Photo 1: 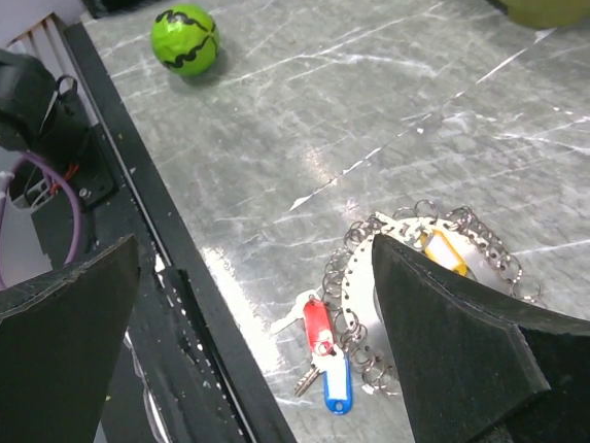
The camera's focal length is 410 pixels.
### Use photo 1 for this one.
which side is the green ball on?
left

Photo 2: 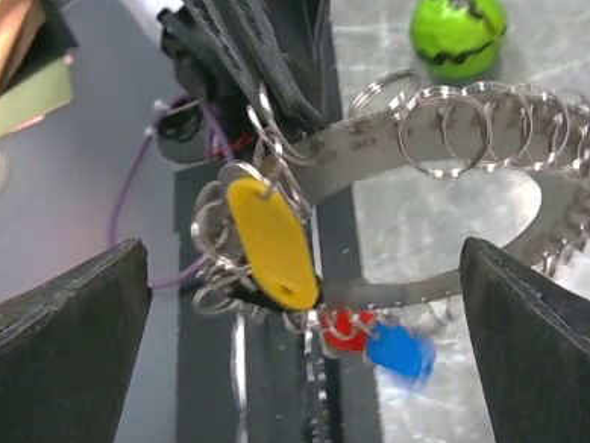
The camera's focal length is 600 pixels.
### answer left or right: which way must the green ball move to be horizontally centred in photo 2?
left

